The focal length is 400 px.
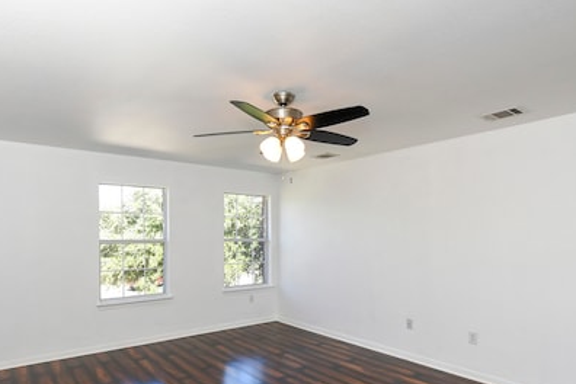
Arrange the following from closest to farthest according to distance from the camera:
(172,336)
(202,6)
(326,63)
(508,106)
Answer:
1. (202,6)
2. (326,63)
3. (508,106)
4. (172,336)

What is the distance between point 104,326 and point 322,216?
10.7 ft

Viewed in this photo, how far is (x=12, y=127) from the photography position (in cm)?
370

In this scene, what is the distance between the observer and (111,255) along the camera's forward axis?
192 inches

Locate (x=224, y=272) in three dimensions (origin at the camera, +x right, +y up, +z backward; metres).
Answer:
(-0.97, -1.25, -5.89)

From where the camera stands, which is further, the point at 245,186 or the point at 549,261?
the point at 245,186

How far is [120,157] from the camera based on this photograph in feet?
16.4

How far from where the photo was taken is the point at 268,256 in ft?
21.2

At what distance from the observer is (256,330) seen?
566cm

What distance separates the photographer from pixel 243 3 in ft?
6.00

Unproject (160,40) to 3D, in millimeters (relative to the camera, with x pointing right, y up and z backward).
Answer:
(-662, 770, -2118)

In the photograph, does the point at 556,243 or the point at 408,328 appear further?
the point at 408,328

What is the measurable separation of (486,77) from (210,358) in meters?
3.79

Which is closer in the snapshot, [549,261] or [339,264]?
[549,261]

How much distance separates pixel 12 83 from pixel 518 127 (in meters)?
4.13

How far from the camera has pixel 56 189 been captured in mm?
4489

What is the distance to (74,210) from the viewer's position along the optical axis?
4596 millimetres

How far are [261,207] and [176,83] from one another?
157 inches

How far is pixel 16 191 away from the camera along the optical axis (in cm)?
424

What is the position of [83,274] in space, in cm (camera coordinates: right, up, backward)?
(-247, -100, -457)

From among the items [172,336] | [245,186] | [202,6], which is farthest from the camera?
[245,186]

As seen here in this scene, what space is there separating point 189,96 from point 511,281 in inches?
130

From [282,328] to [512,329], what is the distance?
3.18 meters
